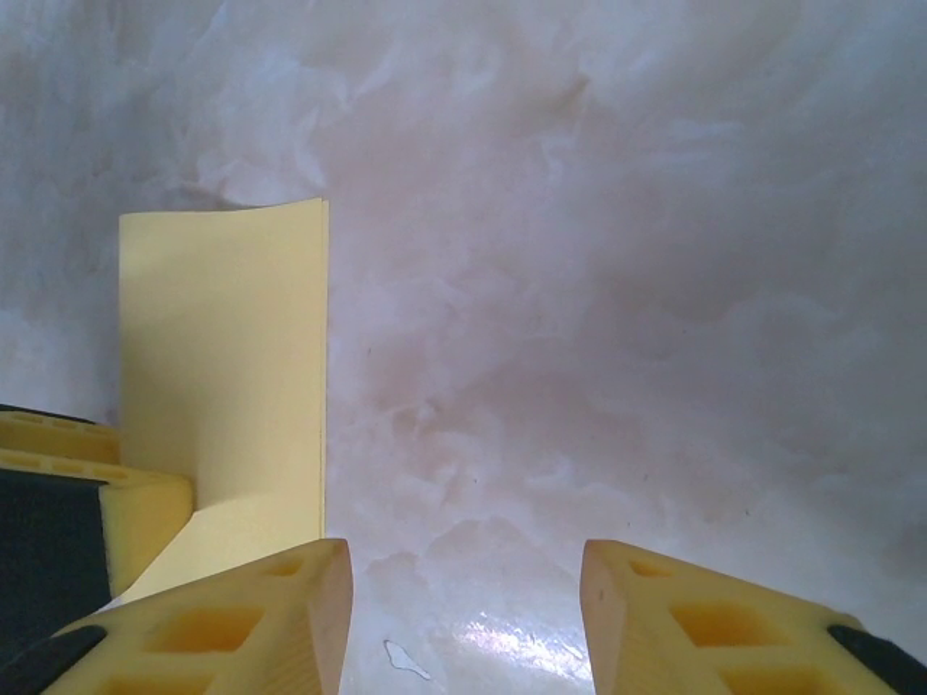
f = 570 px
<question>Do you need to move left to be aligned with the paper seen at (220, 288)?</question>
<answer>yes</answer>
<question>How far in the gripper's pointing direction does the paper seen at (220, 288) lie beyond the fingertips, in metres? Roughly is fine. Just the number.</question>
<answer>0.13</answer>
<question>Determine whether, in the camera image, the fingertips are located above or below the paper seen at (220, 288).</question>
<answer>below</answer>
